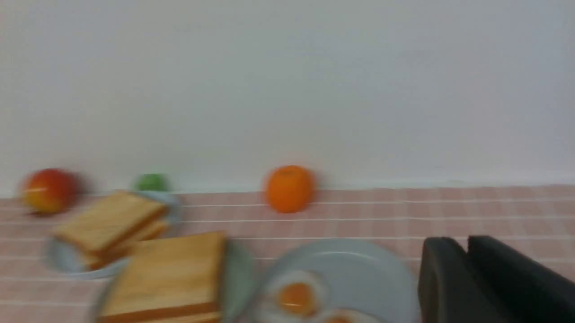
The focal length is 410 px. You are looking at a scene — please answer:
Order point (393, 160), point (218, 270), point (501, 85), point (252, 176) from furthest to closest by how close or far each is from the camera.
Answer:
point (252, 176)
point (393, 160)
point (501, 85)
point (218, 270)

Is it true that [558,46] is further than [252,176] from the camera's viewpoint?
No

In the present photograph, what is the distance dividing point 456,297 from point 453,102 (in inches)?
20.85

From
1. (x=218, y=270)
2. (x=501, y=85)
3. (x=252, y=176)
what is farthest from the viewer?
(x=252, y=176)

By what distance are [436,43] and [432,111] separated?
9.4 centimetres

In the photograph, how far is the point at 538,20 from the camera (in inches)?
19.24

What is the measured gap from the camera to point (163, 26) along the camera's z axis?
1.850 feet

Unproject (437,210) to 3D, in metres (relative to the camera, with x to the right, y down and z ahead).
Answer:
(0.199, 0.058, 0.575)

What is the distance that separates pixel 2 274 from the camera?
0.58m

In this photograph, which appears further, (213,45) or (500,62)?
(213,45)

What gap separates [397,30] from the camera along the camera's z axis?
1.704ft

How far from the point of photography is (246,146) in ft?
2.12

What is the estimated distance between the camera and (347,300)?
45.0cm

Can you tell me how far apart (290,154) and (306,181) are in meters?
0.06

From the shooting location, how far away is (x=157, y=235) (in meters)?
0.59

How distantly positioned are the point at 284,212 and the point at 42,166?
1.504 feet

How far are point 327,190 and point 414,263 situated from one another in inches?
7.97

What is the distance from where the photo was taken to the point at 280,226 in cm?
59.1

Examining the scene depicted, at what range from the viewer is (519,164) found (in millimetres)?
595

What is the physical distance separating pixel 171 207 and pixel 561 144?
0.58m

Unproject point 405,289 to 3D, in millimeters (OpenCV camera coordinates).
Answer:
(123, 135, 459)

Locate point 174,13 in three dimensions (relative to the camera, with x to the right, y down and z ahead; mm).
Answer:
(-163, -210, 552)

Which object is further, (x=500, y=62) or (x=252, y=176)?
(x=252, y=176)
